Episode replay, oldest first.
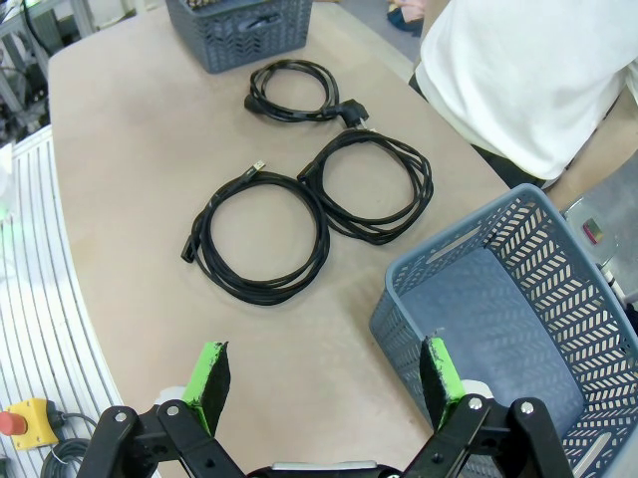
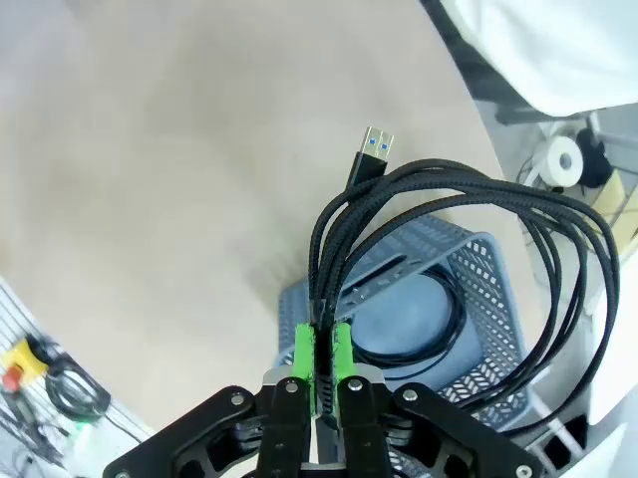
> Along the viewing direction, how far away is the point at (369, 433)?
8.1cm
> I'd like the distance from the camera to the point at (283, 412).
9.0cm
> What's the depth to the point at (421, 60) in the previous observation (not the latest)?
55.3cm
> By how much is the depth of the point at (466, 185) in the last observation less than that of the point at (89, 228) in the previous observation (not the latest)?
28.9cm
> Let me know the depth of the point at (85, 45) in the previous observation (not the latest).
61.8cm
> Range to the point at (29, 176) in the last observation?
30.7cm
